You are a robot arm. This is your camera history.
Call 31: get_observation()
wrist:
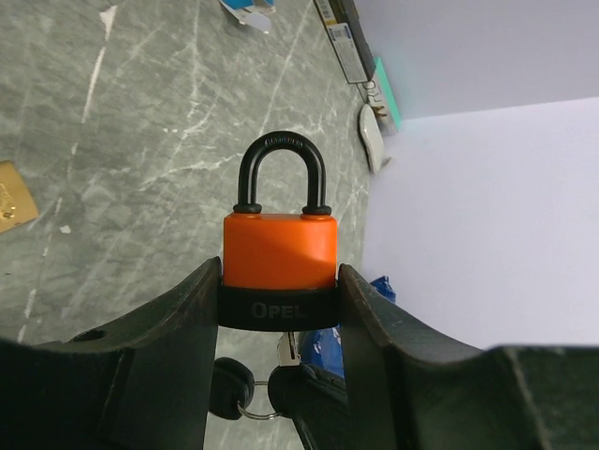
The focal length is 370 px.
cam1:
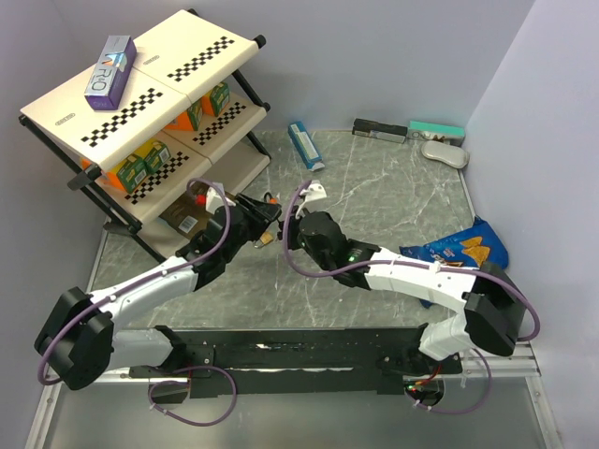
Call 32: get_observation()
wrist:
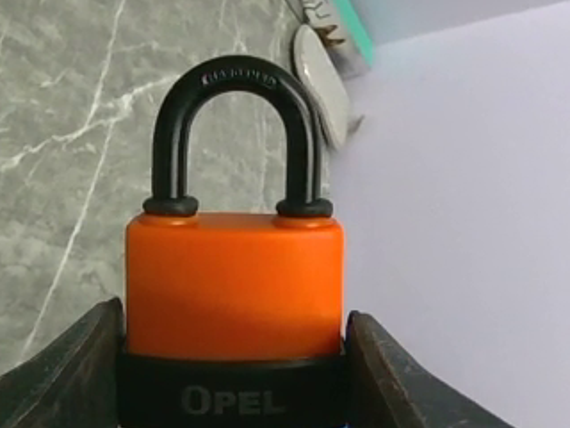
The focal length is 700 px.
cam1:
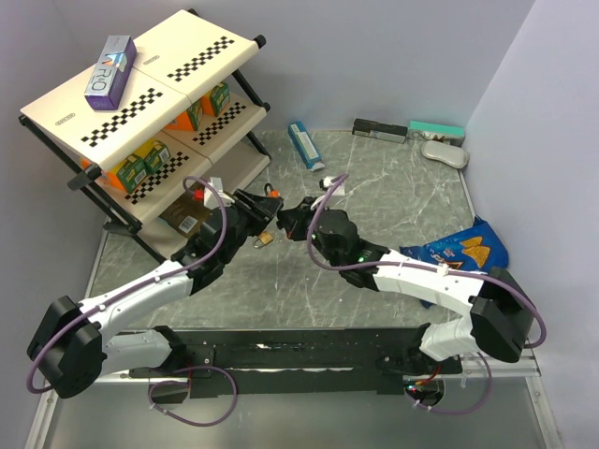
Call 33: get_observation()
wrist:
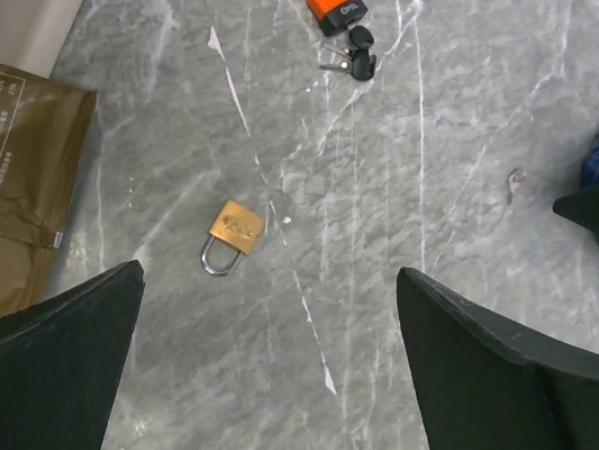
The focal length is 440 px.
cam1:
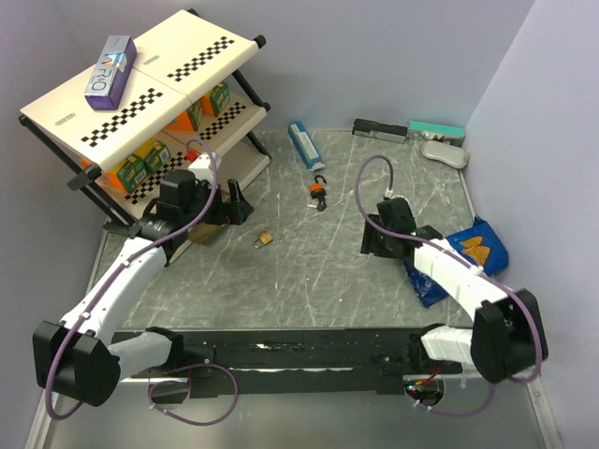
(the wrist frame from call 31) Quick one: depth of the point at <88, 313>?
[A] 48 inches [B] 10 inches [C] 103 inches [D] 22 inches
B
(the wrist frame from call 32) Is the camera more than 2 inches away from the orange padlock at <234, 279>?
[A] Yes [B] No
A
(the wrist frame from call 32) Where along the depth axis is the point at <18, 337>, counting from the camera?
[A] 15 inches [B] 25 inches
A
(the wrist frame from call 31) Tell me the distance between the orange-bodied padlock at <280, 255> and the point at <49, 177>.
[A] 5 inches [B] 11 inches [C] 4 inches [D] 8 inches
D
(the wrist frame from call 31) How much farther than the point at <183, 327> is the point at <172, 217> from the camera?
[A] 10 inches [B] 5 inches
A
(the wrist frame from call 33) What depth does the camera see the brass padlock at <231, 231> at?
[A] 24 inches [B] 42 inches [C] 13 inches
C
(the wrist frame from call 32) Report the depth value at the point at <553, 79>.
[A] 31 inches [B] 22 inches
A
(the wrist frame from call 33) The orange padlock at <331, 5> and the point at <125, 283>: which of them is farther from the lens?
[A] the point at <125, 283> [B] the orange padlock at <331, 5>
B
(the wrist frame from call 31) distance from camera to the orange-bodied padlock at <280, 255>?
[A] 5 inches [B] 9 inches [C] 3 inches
A
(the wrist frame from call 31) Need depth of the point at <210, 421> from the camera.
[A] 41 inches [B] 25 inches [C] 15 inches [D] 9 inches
C
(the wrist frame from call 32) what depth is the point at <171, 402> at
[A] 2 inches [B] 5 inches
B
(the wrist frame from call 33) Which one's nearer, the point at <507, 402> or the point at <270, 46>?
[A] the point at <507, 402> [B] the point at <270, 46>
A
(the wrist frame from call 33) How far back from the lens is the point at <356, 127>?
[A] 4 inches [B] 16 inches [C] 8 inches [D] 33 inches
B
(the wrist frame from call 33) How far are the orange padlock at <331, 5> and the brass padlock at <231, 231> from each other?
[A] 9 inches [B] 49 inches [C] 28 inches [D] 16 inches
A
